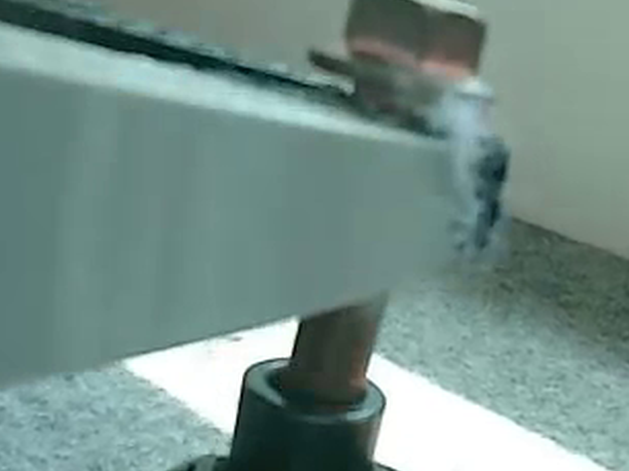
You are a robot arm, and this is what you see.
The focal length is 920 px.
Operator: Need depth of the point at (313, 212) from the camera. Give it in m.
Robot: About 0.079 metres
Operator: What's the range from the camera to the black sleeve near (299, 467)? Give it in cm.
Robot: About 11.1 centimetres
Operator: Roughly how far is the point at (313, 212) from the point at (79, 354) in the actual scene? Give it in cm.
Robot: About 2.4 centimetres
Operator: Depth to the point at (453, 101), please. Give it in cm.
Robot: About 9.5 centimetres
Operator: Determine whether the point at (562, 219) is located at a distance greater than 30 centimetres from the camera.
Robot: Yes
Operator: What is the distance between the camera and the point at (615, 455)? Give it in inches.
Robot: About 13.6 inches
